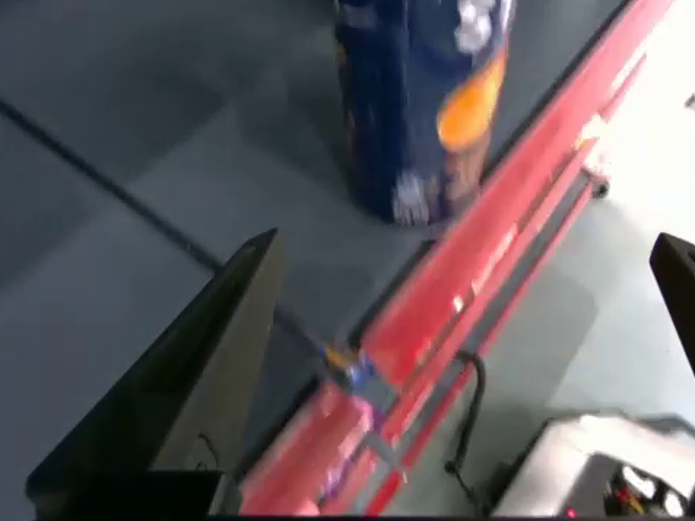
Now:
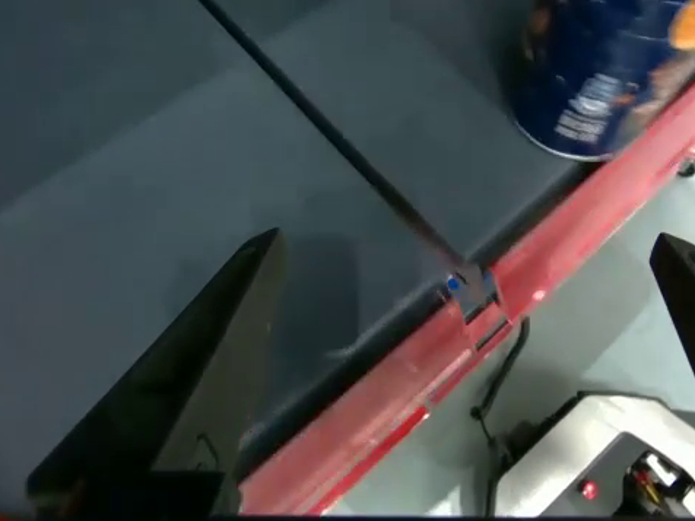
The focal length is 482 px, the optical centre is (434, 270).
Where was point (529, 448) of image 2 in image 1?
[505, 490]
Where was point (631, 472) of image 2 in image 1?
[612, 491]
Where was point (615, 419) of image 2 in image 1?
[581, 441]
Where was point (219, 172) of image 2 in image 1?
[95, 309]
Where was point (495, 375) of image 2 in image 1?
[464, 424]
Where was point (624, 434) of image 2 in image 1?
[593, 453]
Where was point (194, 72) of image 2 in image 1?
[62, 220]
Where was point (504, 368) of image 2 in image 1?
[471, 415]
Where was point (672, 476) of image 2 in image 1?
[650, 486]
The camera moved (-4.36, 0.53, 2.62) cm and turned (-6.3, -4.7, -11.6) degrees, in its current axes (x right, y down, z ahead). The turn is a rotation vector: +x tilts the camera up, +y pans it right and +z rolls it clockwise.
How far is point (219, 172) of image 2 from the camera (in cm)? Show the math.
Match in image 1: (95, 309)
Lens distortion: small
Without the rotation = (95, 309) rotated by (6.3, 4.7, 11.6) degrees = (154, 194)
Shift in x = 154 − 219 = -65 px
Pixels from centre = 154 − 434 = -280 px
Depth = (focal length × move right − pixels from centre × move ahead) ÷ shift = (482 × (-4.36) − (-280) × 2.62) ÷ (-65) = (-2101.52 − (-733.6)) ÷ (-65) = -1367.92 ÷ (-65) = 21.0 cm
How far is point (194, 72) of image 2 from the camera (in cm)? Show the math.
Match in image 1: (62, 220)
Lens distortion: small
Without the rotation = (62, 220) rotated by (6.3, 4.7, 11.6) degrees = (135, 102)
Shift in x = 135 − 194 = -59 px
Pixels from centre = 135 − 434 = -299 px
Depth = (focal length × move right − pixels from centre × move ahead) ÷ shift = (482 × (-4.36) − (-299) × 2.62) ÷ (-59) = (-2101.52 − (-783.38)) ÷ (-59) = -1318.14 ÷ (-59) = 22.3 cm
